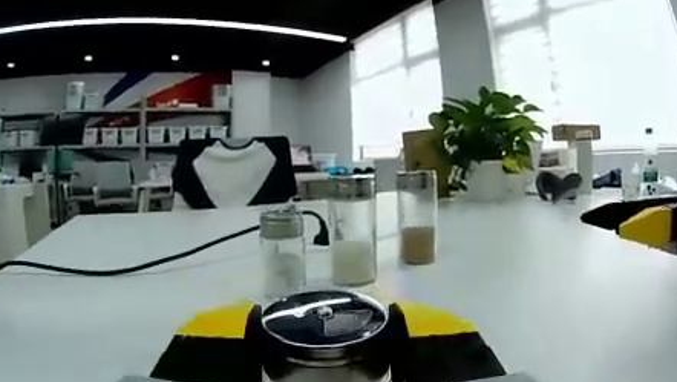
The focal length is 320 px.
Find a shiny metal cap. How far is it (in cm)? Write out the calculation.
Position in the image: (343, 186)
Edge pixels: (330, 187), (374, 187)
Size in pixels = 374 - 330 = 44 px
Real size ≈ 4.8 cm
Depth = focal length * real size / size in pixels = 320 * 4.8 / 44 = 34.9 cm
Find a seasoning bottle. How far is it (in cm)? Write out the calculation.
Position in the image: (415, 186)
Edge pixels: (398, 219), (435, 217)
Size in pixels = sqrt((435 - 398)^2 + (219 - 217)^2) = 37 px
Real size ≈ 4.9 cm
Depth = focal length * real size / size in pixels = 320 * 4.9 / 37 = 42.4 cm
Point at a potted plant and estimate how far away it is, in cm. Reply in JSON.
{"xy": [487, 135], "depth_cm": 90.2}
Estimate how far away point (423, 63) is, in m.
3.27
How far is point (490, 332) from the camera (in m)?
0.21
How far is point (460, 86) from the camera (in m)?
2.81
